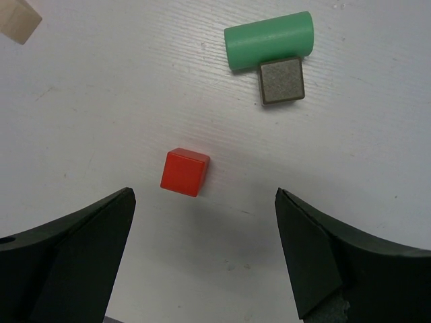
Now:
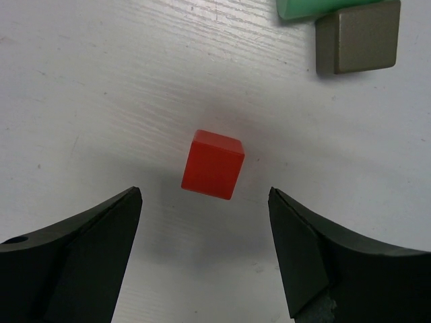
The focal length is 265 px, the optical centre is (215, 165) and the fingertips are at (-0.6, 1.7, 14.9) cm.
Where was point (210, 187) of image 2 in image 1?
[181, 186]
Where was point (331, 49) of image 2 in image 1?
[261, 88]
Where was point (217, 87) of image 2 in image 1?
[190, 117]
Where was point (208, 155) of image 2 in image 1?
[179, 163]
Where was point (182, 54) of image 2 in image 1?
[166, 95]
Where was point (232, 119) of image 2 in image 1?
[202, 140]
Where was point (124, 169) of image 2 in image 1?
[124, 178]
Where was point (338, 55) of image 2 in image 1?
[263, 92]
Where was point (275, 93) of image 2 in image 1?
[232, 121]
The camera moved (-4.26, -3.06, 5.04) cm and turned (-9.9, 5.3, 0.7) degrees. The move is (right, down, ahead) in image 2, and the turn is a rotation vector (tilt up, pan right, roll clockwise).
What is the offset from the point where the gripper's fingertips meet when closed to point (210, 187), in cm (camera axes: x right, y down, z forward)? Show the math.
Same point in image 1: (181, 186)
Lens distortion: small
Corrected for the turn = (181, 186) rotated by (9.9, -5.3, -0.7) degrees = (156, 141)
Shift in x = 156 - 210 = -54 px
Pixels from centre = 156 - 215 = -59 px
Depth = (focal length * move right - pixels from centre * move ahead) / shift = (265 * (-4.26) - (-59) * 5.04) / (-54) = (-1128.9 - (-297.36)) / (-54) = -831.54 / (-54) = 15.4 cm
Right of the camera = (x - centre x) * depth / focal length = (210 - 215) * 15.4 / 265 = -0.3 cm
Down from the camera = (y - centre y) * depth / focal length = (187 - 165) * 15.4 / 265 = 1.3 cm
From the fingertips = (right, down, depth) - fingertips = (-0.3, 1.3, 15.4) - (-0.6, 1.7, 14.9) = (0.3, -0.4, 0.5) cm
If I closed now, would that point be between the fingertips? maybe
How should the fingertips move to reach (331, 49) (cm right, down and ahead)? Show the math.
Same point in image 1: (261, 88)
Lens distortion: small
Corrected for the turn = (261, 88) rotated by (9.9, -5.3, -0.7) degrees = (237, 36)
Shift in x = 237 - 331 = -94 px
Pixels from centre = 237 - 215 = 22 px
Depth = (focal length * move right - pixels from centre * move ahead) / shift = (265 * (-4.26) - 22 * 5.04) / (-94) = (-1128.9 - 110.88) / (-94) = -1239.78 / (-94) = 13.2 cm
Right of the camera ≈ 5.9 cm
Down from the camera ≈ -5.9 cm
From the fingertips = (right, down, depth) - fingertips = (5.9, -5.9, 13.2) - (-0.6, 1.7, 14.9) = (6.5, -7.6, -1.7) cm
If I closed now, would that point be between the fingertips? no
